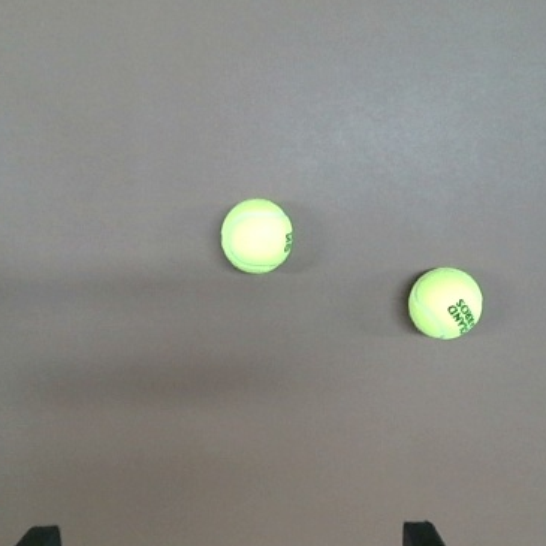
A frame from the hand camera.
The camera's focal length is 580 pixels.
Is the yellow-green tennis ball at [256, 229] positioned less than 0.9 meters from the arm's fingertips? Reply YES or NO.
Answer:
YES
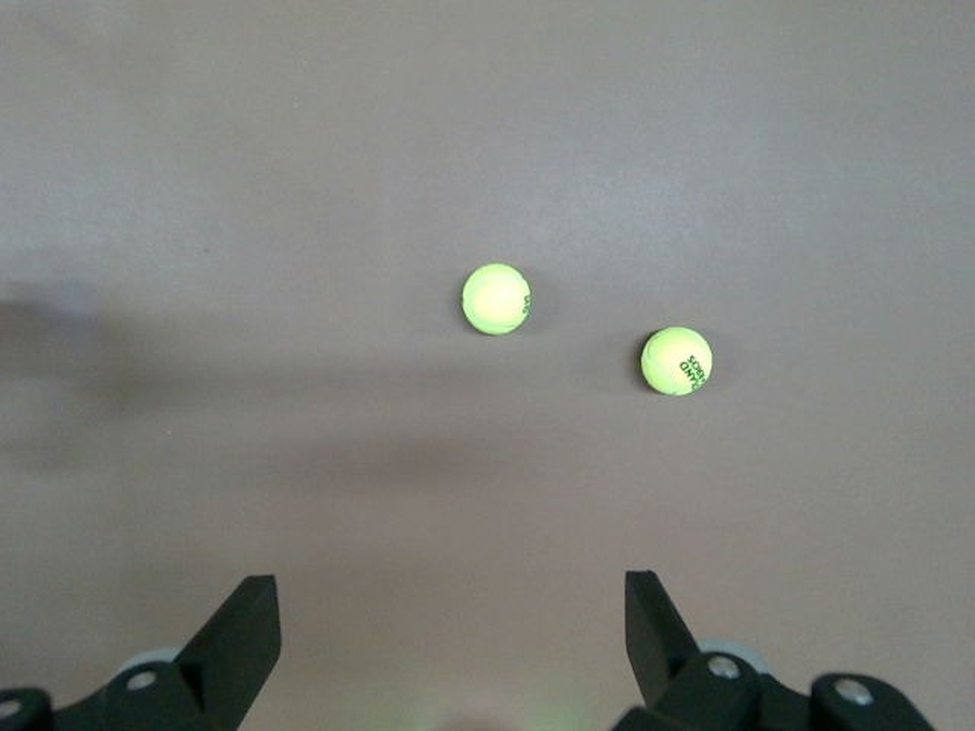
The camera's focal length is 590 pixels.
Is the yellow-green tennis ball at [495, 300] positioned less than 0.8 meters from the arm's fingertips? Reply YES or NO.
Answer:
YES
